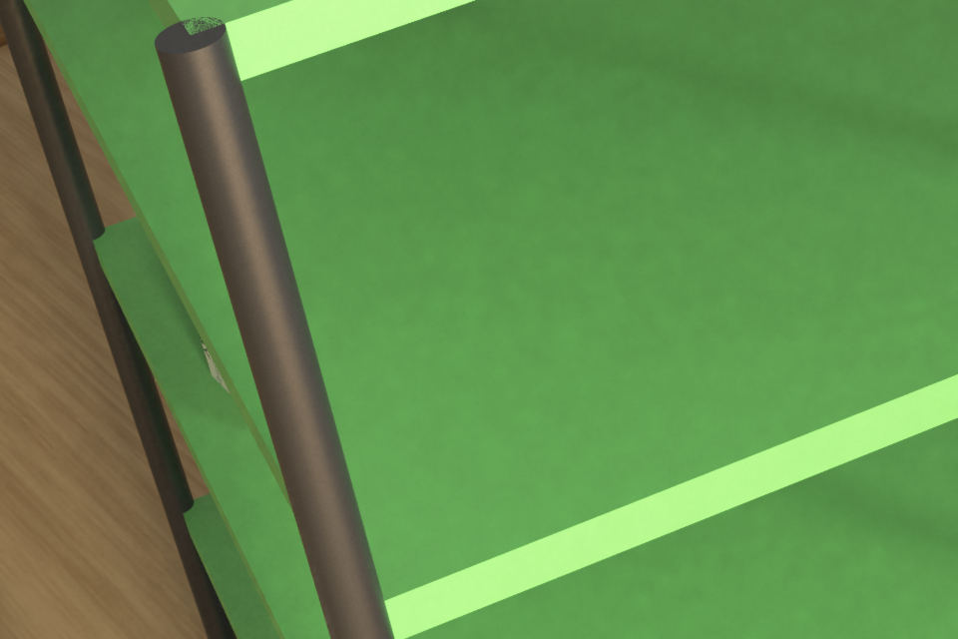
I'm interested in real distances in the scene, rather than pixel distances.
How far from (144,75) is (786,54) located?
0.20 metres

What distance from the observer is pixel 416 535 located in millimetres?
524

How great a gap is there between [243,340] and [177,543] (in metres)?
0.58

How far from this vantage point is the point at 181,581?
48.05 inches

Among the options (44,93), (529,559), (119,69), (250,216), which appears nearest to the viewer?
(250,216)

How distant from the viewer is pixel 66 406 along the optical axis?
1.37m

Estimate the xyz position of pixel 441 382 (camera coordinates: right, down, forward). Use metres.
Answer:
(-0.009, 0.015, 0.570)

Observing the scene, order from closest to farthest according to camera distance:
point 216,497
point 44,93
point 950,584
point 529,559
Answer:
point 529,559 < point 950,584 < point 216,497 < point 44,93

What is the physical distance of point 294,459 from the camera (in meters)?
0.48

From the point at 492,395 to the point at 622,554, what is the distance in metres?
0.17

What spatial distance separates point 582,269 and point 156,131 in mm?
164

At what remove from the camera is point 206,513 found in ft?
3.31

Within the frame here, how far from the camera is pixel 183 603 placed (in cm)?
120.6

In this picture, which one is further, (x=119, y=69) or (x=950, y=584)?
(x=119, y=69)

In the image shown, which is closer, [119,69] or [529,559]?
[529,559]

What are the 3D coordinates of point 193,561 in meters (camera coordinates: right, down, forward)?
(-0.124, 0.105, 1.028)

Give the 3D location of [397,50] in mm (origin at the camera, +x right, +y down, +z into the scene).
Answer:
(-24, -81, 713)

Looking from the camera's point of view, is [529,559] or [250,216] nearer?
[250,216]

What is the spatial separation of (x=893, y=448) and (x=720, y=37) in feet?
0.48

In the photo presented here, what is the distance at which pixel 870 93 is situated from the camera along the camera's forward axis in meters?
0.64

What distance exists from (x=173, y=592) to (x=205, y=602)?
0.581 feet

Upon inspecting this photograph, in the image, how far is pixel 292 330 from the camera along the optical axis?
459 mm

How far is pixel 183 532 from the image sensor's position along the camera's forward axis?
40.12 inches
